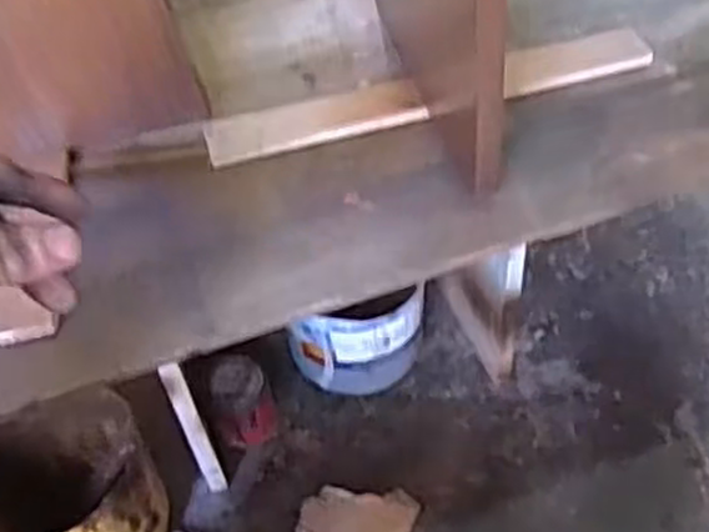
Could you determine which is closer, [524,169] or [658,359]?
[524,169]

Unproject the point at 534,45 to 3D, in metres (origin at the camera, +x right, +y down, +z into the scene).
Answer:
(0.154, -0.188, 0.790)

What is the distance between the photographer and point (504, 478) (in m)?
0.98

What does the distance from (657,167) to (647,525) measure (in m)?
0.43

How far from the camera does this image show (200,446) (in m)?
0.93

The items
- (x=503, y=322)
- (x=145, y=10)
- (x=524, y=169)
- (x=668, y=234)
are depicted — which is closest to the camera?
(x=145, y=10)

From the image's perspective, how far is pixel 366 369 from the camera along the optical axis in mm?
1002

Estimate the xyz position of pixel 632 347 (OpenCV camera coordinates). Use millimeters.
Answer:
(329, 97, 1082)

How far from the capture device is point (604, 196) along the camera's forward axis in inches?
26.75

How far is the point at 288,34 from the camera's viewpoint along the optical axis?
2.717 ft

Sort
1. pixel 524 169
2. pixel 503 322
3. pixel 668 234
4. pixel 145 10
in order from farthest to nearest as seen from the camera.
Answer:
pixel 668 234 > pixel 503 322 > pixel 524 169 > pixel 145 10

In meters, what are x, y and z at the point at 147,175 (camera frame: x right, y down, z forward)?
(-0.157, -0.068, 0.705)

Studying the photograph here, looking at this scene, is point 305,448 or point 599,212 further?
point 305,448

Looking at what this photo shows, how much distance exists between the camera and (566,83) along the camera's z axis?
0.75 metres

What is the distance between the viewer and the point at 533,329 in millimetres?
1107

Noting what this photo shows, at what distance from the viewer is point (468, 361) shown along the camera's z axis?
43.07 inches

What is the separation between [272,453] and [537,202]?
0.48m

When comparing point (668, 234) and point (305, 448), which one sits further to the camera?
point (668, 234)

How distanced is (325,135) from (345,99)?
0.04 meters

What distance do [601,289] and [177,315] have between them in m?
0.67

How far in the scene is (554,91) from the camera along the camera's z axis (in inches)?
29.63

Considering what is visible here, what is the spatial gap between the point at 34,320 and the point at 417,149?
0.31m

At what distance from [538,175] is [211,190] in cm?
24.6
